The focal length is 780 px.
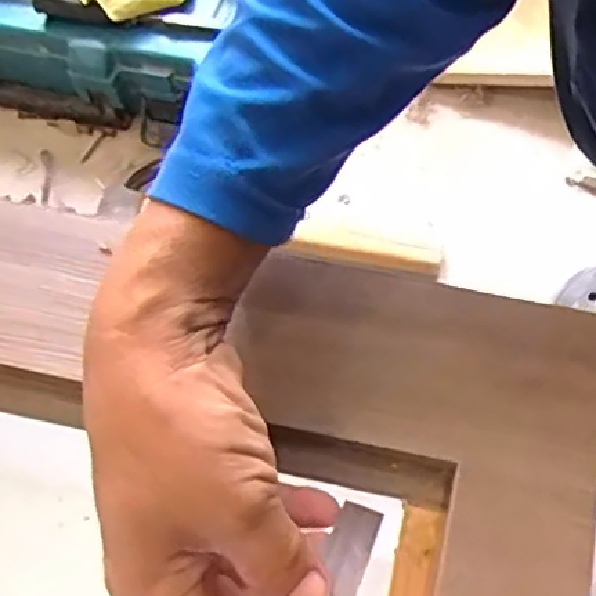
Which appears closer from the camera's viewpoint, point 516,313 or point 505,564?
point 505,564

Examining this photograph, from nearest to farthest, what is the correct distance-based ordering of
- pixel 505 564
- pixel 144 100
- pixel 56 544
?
1. pixel 505 564
2. pixel 56 544
3. pixel 144 100

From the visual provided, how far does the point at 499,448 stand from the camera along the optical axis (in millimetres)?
348

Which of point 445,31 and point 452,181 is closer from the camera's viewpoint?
point 445,31

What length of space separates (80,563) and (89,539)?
1.6cm

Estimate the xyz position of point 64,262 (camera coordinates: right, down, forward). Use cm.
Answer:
(-11.8, -1.9, 41.2)

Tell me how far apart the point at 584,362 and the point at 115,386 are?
21.6 cm

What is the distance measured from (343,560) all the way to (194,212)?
0.513ft

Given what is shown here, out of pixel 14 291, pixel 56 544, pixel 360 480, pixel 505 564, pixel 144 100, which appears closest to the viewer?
pixel 505 564

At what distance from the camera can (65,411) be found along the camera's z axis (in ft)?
1.29

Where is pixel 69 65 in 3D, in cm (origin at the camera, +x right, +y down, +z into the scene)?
(-20.0, -20.6, 69.8)

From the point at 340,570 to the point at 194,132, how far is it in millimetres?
185

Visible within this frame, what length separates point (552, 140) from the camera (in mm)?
722

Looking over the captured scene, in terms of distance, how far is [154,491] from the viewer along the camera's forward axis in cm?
27.8

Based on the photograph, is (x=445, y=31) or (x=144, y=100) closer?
(x=445, y=31)

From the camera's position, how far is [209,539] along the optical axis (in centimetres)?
28.5

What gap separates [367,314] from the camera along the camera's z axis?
0.39 m

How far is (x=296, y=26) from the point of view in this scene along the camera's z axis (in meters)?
0.29

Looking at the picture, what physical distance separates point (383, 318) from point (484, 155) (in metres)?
0.39

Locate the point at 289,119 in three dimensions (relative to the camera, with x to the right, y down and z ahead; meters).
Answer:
(-0.003, -0.068, 0.294)

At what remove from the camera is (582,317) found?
37.1 cm

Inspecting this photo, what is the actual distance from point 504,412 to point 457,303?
0.06 m

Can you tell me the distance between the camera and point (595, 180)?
2.214 ft
